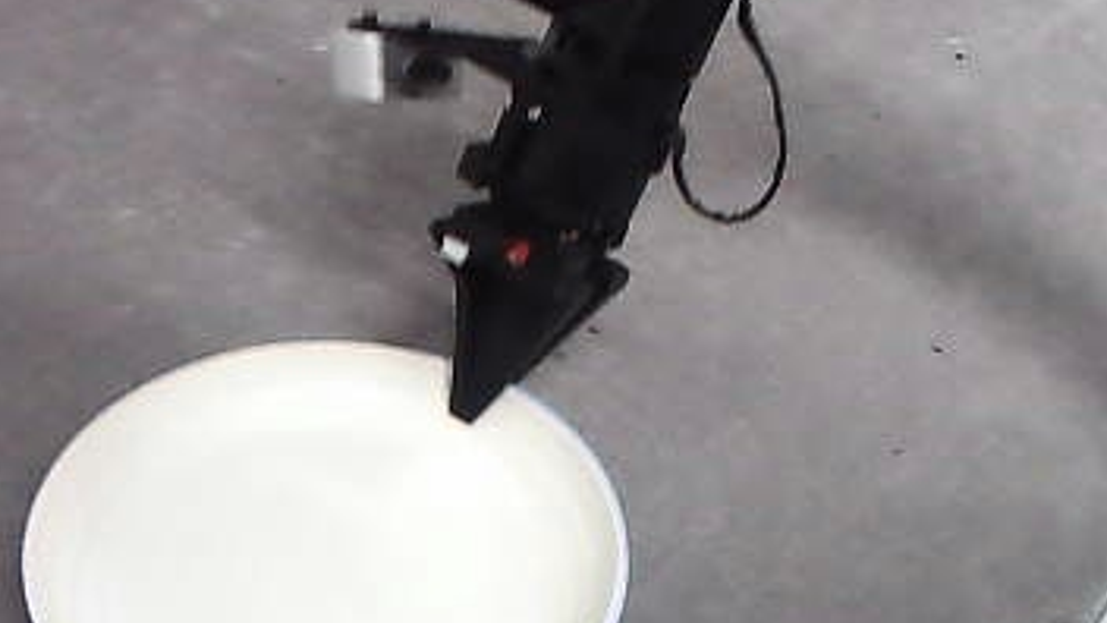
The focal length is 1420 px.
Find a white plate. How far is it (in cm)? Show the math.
Location: (325, 589)
Edge pixels: (23, 574), (624, 574)
Span in the image = 624 - 23 = 601 px
Real span ~ 21.8 cm
Depth = focal length * real span / span in the image = 1420 * 21.8 / 601 = 51.5 cm
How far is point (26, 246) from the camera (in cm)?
65.3
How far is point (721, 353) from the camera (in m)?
0.663
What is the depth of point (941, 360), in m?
0.680
